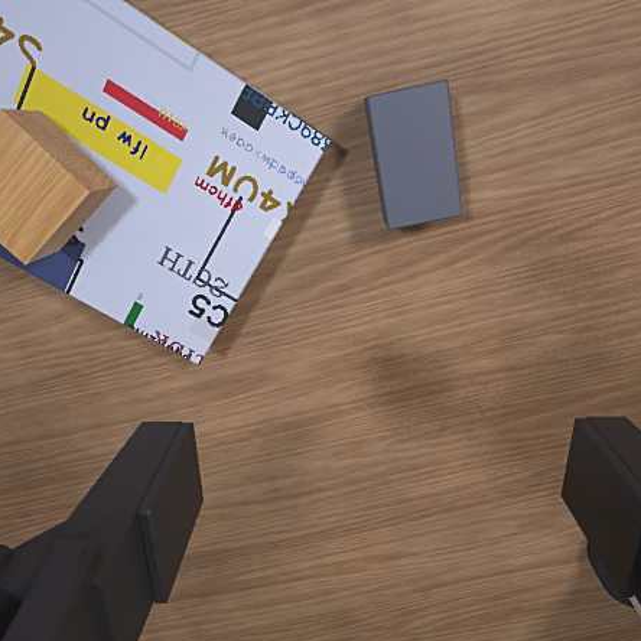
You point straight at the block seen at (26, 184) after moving 5.3 in to the left and 2.0 in up.
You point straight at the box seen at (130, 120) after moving 4.0 in to the left and 2.9 in up.
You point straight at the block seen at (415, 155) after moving 0.9 in to the right and 2.4 in up.
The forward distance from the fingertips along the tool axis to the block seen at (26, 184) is 4.6 in.
